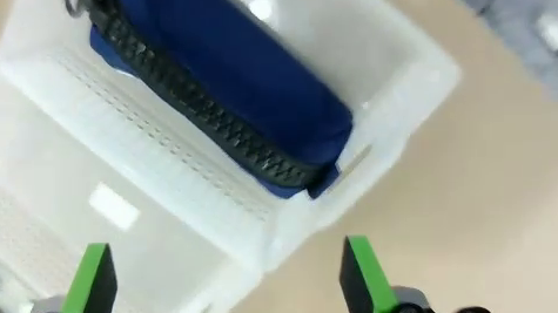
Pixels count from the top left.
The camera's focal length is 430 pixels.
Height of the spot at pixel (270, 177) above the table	9.2 cm
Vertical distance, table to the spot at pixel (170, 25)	7.3 cm
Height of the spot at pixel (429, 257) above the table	0.0 cm
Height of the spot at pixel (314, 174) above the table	8.2 cm
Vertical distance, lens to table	33.7 cm
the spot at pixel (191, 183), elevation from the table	4.3 cm
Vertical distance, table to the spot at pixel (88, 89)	2.9 cm
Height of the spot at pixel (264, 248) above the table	5.6 cm
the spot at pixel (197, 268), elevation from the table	0.0 cm
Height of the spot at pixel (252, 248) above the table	6.2 cm
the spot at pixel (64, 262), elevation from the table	2.4 cm
